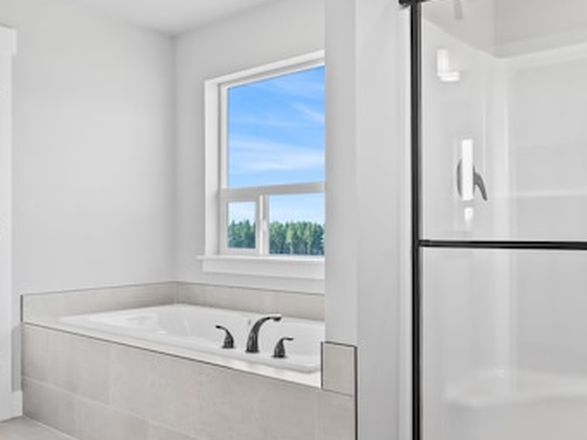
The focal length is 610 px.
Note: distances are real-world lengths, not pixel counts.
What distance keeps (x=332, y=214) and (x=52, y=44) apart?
2.43 metres

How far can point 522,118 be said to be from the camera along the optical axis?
207 cm

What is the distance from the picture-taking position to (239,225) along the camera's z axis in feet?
13.1

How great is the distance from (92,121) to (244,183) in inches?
41.0

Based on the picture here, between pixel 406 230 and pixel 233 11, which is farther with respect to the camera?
pixel 233 11

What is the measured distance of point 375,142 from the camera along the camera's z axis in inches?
82.8

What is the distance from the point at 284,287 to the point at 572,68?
205 cm

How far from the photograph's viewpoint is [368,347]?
203cm

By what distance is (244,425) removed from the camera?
2.22 meters

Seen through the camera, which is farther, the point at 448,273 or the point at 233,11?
the point at 233,11

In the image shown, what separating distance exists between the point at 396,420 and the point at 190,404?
2.68ft

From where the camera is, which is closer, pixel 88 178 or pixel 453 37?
pixel 453 37

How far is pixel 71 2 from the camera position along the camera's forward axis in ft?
12.0

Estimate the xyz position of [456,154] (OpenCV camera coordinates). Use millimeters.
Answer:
(566, -228, 2174)

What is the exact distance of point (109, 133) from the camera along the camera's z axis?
3.89 metres

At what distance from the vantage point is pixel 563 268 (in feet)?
6.54

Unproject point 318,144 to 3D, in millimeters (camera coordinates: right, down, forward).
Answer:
(140, -443, 3588)

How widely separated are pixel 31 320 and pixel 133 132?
1398 mm

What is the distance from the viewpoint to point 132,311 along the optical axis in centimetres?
378

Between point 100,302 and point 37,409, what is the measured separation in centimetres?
76

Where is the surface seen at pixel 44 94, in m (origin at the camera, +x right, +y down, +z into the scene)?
(-1.49, -0.75, 3.54)
